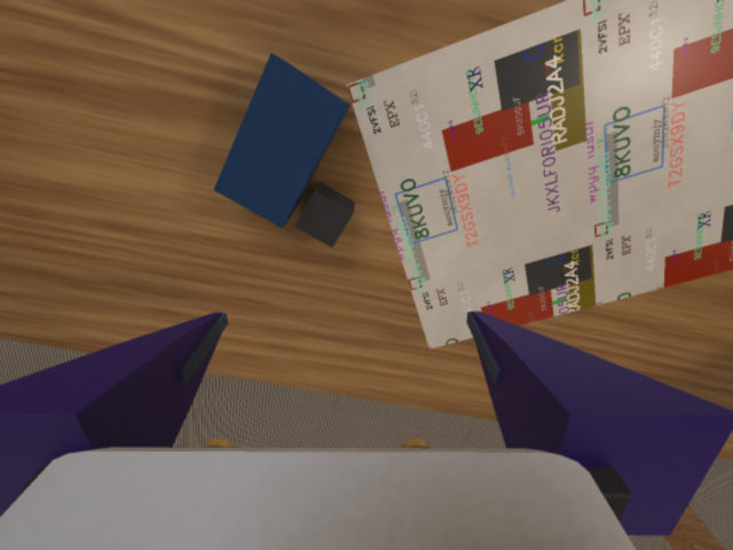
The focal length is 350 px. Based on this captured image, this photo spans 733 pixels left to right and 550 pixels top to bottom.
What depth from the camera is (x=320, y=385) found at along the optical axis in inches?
12.46

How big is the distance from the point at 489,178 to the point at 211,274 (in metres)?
0.216

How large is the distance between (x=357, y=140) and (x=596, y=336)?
0.252 m

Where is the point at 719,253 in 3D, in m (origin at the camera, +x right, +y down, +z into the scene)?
(0.264, -0.016, 0.260)

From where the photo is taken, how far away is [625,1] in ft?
0.636

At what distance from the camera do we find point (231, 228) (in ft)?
0.826

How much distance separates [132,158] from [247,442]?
1.607 m

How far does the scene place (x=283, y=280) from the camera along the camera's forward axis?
0.270m

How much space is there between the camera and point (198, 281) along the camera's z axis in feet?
0.888

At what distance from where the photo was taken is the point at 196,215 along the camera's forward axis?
0.813ft

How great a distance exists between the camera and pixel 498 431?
1.521 m

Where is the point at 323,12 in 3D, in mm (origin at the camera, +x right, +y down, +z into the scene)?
(-24, -149, 196)

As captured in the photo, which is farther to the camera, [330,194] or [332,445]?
[332,445]

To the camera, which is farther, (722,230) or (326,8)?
(722,230)

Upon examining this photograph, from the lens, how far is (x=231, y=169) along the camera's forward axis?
19.9cm

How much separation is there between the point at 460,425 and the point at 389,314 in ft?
4.680

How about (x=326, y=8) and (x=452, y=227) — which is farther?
(x=452, y=227)
